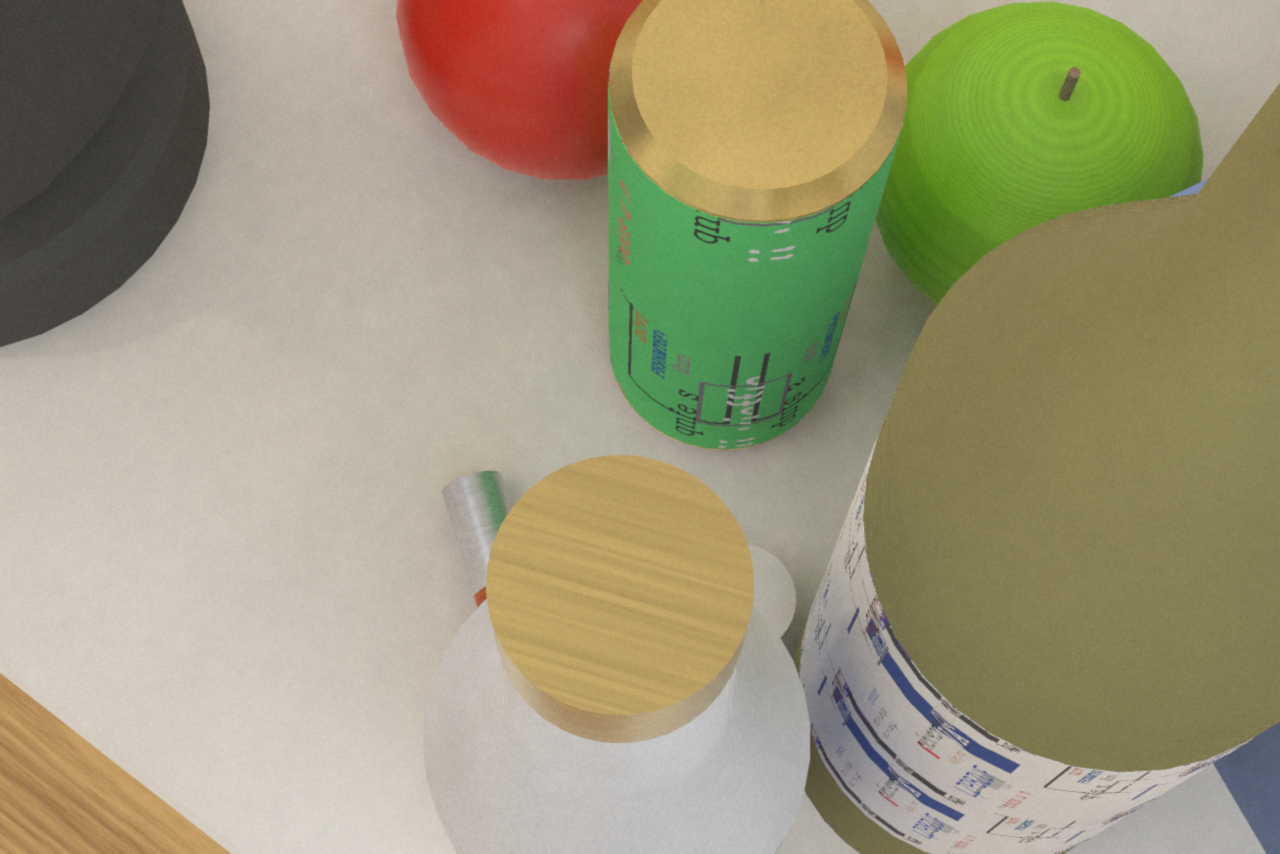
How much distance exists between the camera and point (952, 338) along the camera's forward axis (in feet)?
0.903

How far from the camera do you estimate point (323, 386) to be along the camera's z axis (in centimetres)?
48.1

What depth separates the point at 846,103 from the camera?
0.357m

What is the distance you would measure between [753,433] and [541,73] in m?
0.094

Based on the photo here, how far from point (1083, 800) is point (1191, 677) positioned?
73mm

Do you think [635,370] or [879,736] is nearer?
[879,736]

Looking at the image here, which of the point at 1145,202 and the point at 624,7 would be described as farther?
the point at 624,7

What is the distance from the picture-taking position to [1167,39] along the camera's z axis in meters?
0.514

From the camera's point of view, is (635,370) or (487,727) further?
(635,370)

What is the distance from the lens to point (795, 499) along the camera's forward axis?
0.473 meters

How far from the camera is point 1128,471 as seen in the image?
24.1 cm

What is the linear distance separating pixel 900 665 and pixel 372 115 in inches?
9.63

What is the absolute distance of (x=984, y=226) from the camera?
43.4 centimetres

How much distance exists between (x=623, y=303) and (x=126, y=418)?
13.0 centimetres

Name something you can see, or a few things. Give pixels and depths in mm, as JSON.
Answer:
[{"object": "can", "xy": [742, 204], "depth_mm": 352}]

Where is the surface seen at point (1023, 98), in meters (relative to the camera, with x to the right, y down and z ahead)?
(0.081, -0.069, 0.431)

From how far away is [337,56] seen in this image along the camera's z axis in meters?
0.509

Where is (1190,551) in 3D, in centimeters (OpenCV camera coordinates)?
(6.6, 1.5, 24.4)
